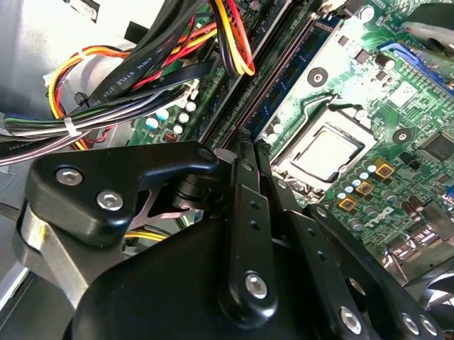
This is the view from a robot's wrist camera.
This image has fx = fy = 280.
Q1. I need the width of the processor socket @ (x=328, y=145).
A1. 5.5 cm

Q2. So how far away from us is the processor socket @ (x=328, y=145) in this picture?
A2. 18.5 cm

